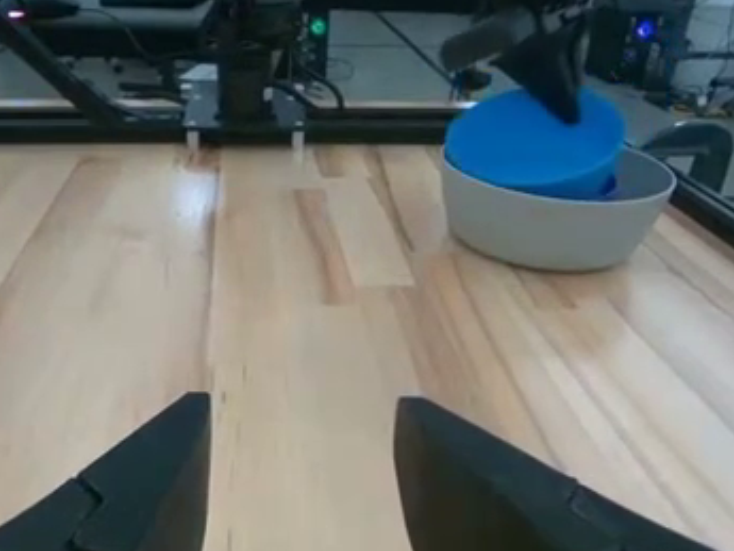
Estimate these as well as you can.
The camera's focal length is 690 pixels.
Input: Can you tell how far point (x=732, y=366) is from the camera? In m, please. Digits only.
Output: 0.423
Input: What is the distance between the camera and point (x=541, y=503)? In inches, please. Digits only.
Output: 2.9
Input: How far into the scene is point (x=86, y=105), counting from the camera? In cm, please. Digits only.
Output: 68.4
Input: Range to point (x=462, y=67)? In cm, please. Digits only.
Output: 48.1
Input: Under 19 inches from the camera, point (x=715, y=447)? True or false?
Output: true
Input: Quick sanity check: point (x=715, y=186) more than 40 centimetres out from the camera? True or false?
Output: true
